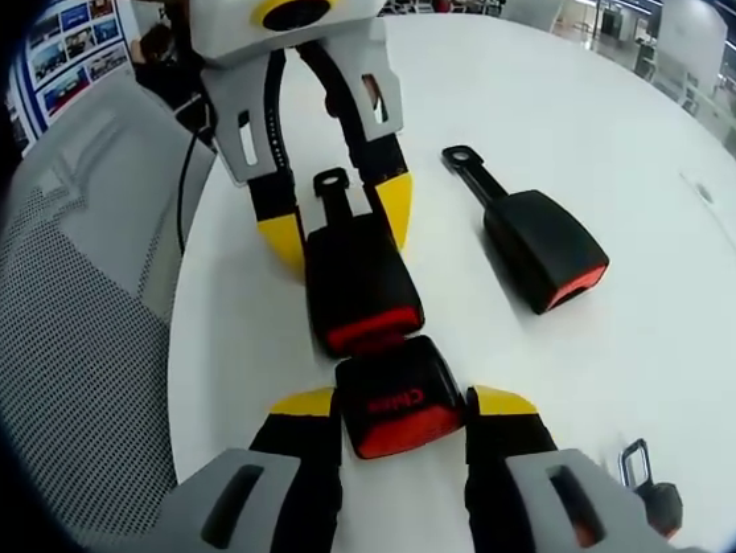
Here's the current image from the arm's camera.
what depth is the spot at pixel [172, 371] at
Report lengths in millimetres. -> 150 mm
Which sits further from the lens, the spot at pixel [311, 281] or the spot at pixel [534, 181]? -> The spot at pixel [534, 181]
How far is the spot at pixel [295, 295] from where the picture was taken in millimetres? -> 168 mm
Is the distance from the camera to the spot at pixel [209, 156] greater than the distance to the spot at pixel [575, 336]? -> Yep
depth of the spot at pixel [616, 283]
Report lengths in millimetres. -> 135 mm
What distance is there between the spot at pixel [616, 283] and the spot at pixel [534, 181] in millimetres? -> 107 mm
